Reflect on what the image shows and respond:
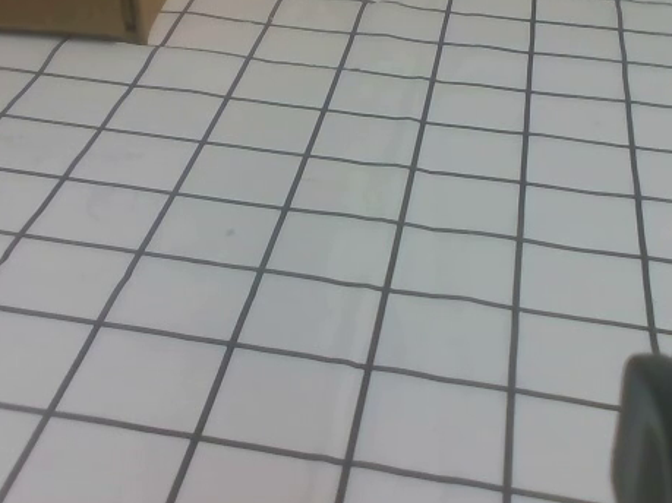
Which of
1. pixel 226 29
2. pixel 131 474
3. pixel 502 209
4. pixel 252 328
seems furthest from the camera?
pixel 226 29

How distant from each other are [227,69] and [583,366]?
24.0 centimetres

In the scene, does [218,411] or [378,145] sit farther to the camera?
[378,145]

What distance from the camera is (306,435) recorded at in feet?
0.897

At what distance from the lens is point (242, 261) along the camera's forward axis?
335mm

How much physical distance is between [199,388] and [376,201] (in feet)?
0.387

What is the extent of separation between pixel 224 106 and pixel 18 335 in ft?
0.529

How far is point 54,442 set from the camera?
271 mm

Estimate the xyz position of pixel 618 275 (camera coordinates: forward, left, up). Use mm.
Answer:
(332, -106, -9)

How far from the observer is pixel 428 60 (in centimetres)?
45.6

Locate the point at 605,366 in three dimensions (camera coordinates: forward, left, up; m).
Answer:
(0.298, -0.091, -0.039)

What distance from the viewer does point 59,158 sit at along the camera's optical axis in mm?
383

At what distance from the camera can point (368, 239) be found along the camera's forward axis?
346 millimetres

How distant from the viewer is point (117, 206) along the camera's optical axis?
0.359 m

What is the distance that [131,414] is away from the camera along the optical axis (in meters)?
0.279

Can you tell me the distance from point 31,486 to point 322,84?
0.247 meters

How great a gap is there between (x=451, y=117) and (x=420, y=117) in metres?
0.015

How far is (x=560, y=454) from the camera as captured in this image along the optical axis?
0.885 feet

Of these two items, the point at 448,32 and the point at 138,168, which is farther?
the point at 448,32

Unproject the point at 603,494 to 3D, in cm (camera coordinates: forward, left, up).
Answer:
(25.8, -7.8, -7.1)

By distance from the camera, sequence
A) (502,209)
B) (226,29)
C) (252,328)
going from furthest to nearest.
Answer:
(226,29), (502,209), (252,328)

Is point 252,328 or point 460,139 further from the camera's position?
point 460,139

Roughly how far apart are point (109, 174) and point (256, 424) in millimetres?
150
